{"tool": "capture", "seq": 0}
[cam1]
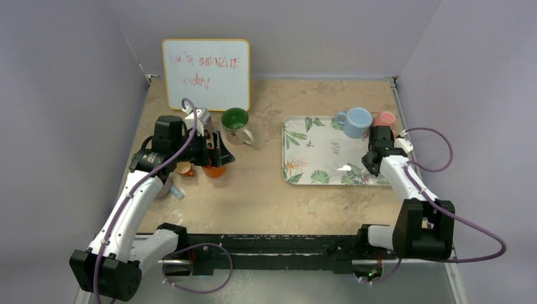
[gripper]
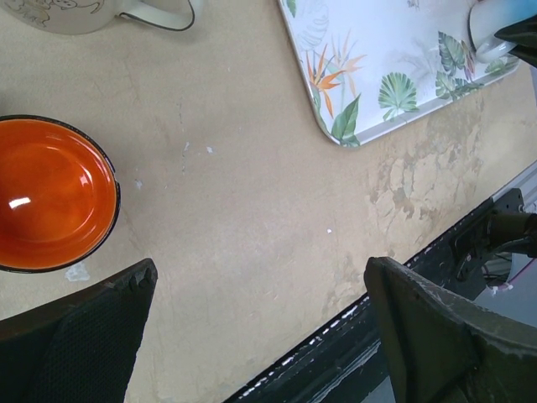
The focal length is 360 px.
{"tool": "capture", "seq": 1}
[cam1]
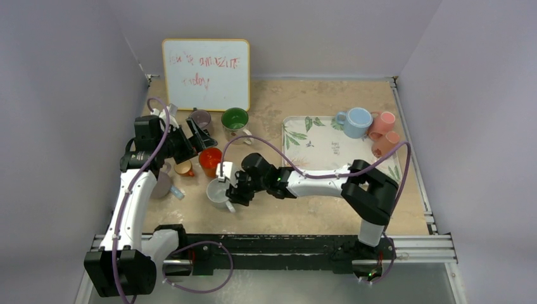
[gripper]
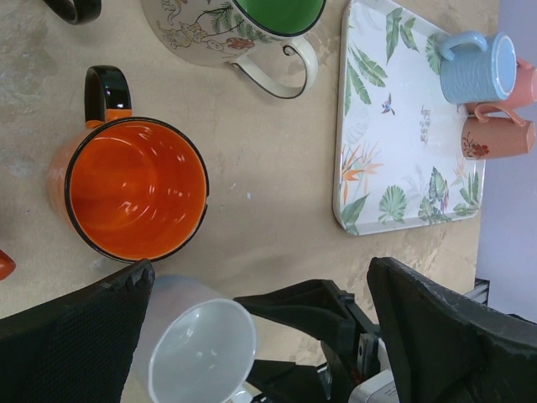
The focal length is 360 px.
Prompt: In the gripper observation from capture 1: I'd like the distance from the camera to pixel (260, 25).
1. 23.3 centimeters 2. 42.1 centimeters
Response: 1.

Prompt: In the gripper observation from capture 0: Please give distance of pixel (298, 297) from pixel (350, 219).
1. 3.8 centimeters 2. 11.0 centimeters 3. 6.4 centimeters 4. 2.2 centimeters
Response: 2.

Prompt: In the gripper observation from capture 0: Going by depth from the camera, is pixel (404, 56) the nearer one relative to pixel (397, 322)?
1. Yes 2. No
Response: 2.

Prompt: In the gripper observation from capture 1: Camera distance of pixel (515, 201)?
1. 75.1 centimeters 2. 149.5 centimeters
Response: 1.

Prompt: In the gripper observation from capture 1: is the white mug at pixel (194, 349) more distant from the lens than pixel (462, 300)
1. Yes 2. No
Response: 1.

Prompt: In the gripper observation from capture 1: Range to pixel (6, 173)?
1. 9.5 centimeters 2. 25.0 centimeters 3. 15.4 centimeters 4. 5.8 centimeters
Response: 2.

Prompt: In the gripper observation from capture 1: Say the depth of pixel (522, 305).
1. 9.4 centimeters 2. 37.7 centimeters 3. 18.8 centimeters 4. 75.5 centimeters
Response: 4.

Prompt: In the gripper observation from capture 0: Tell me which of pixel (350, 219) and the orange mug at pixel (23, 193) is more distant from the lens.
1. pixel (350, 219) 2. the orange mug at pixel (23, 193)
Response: 1.

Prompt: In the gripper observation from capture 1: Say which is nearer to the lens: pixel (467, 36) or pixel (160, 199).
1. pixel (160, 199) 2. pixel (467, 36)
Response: 1.

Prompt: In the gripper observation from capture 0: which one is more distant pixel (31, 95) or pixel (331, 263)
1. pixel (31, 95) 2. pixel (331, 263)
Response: 2.

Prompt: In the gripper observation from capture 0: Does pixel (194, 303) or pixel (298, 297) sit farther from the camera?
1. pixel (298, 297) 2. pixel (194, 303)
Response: 1.

